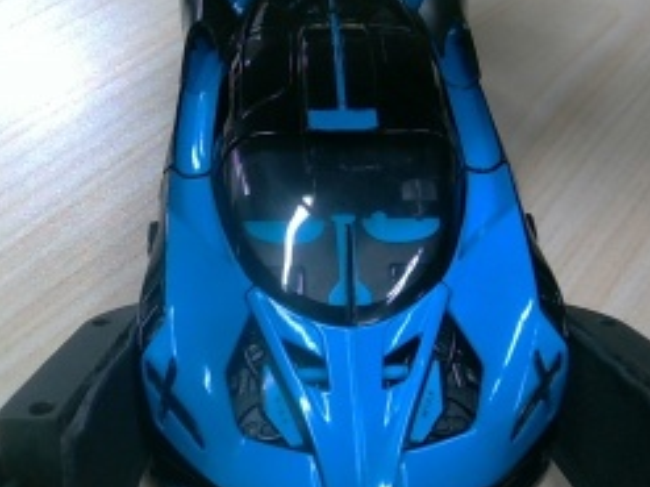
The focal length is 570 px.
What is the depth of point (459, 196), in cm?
8.8
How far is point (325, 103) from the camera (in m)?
0.087
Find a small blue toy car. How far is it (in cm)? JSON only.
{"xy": [351, 330], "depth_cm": 8.0}
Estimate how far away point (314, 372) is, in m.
0.078
